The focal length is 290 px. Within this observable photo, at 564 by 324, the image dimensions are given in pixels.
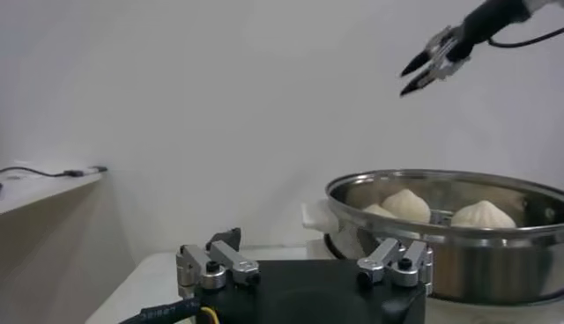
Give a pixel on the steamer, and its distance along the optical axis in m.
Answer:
[459, 254], 0.262 m

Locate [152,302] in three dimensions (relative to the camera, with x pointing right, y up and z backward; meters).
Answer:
(-0.244, -0.253, -0.528)

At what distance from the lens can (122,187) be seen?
0.698 m

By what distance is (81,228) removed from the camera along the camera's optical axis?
0.712 m

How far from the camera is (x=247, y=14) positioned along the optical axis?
2.082ft

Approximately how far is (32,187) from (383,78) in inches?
29.94

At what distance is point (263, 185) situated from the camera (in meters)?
0.705

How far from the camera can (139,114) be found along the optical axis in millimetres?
669

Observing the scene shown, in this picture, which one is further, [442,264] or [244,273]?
[442,264]

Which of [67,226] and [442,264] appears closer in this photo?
[442,264]

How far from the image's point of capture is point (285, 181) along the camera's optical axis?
27.74 inches

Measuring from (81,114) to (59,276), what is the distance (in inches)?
16.53

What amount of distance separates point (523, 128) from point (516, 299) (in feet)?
1.987

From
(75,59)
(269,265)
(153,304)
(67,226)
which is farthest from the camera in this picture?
(67,226)

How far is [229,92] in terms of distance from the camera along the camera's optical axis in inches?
26.15

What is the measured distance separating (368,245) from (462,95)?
55.0 centimetres

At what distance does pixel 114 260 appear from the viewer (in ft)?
2.388

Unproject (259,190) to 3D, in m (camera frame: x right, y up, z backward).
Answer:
(-0.061, -0.063, -0.707)
